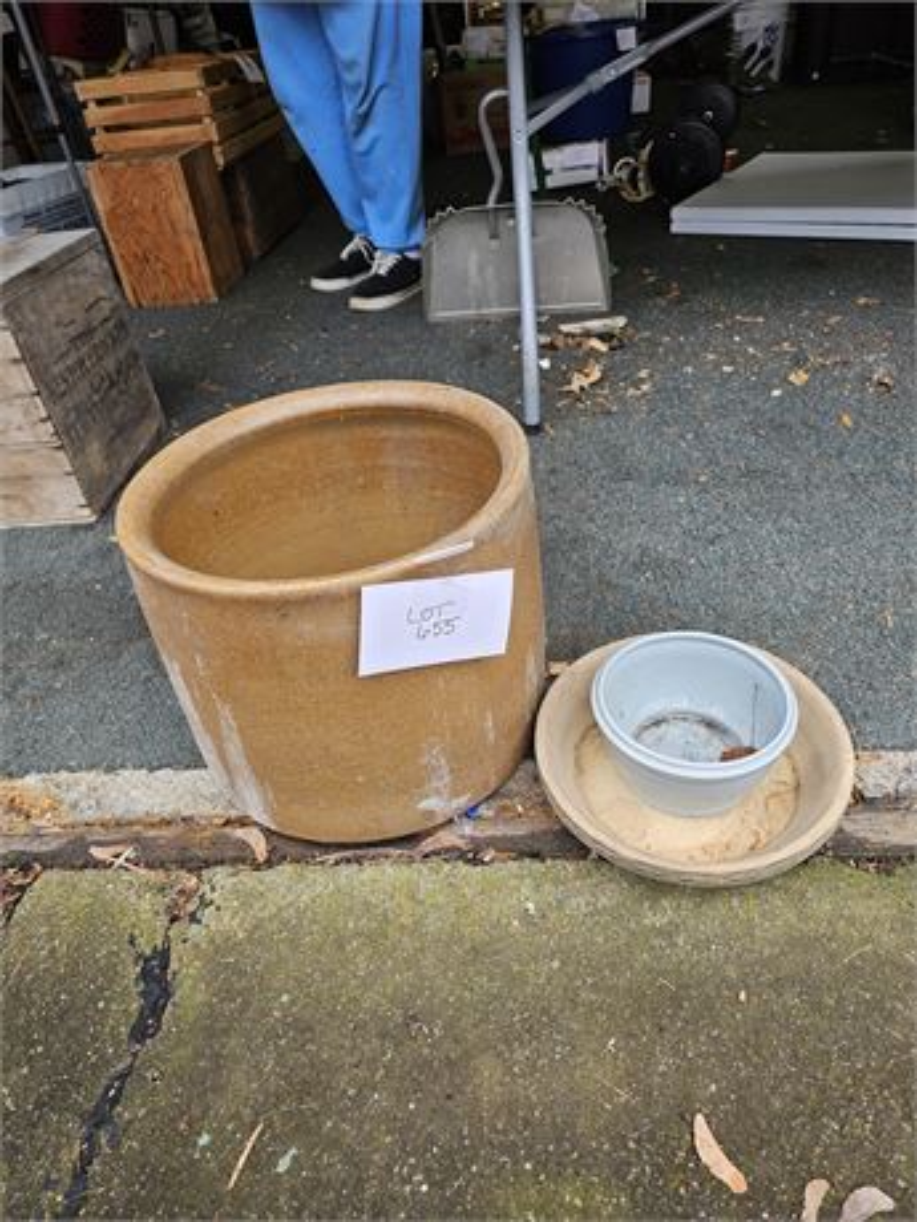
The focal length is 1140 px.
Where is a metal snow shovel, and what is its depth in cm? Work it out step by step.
Position in the image: (495, 253)
Edge pixels: (426, 248), (607, 259)
Size in the image = √((607 − 426)² + (259 − 248)²) = 181 px
Physical size ≈ 41.7 cm
Distance = focal length × physical size ÷ size in the image = 1140 × 41.7 ÷ 181 = 262.6 cm
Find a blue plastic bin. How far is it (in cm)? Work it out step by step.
Position in the image: (570, 70)
Edge pixels: (570, 27), (594, 139)
Size in the image = √((594 − 570)² + (139 − 27)²) = 115 px
Physical size ≈ 35.0 cm
Distance = focal length × physical size ÷ size in the image = 1140 × 35.0 ÷ 115 = 347.0 cm
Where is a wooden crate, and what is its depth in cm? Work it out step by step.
Position in the image: (179, 107)
Edge pixels: (83, 107), (277, 110)
Size in the image = √((277 − 83)² + (110 − 107)²) = 194 px
Physical size ≈ 48.7 cm
Distance = focal length × physical size ÷ size in the image = 1140 × 48.7 ÷ 194 = 286.2 cm
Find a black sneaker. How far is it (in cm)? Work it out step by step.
Position in the image: (389, 282)
Edge pixels: (352, 309), (418, 259)
Size in the image = √((418 − 352)² + (309 − 259)²) = 83 px
Physical size ≈ 20.5 cm
Distance = focal length × physical size ÷ size in the image = 1140 × 20.5 ÷ 83 = 281.6 cm
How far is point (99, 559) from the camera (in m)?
2.115
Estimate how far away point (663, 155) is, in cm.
304.6
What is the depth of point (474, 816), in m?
1.653
